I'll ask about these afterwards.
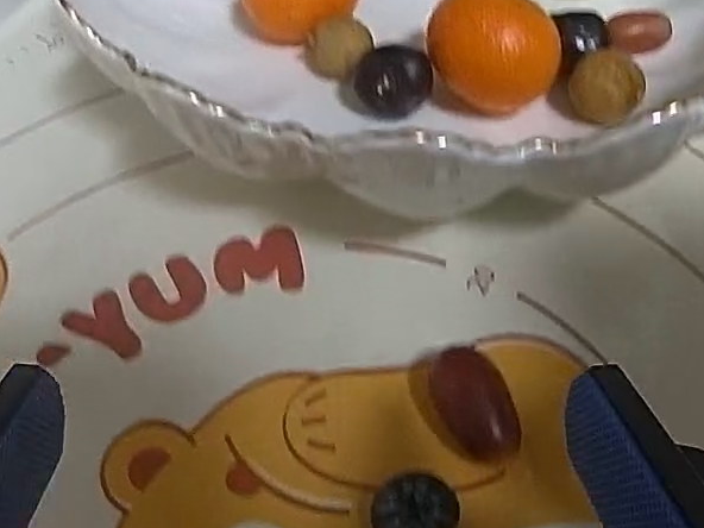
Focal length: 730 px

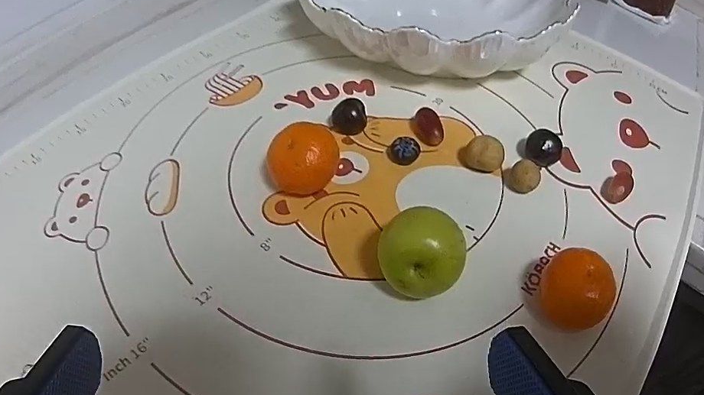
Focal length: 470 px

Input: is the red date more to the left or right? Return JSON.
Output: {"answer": "right"}
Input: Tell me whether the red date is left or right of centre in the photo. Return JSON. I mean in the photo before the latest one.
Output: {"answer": "right"}
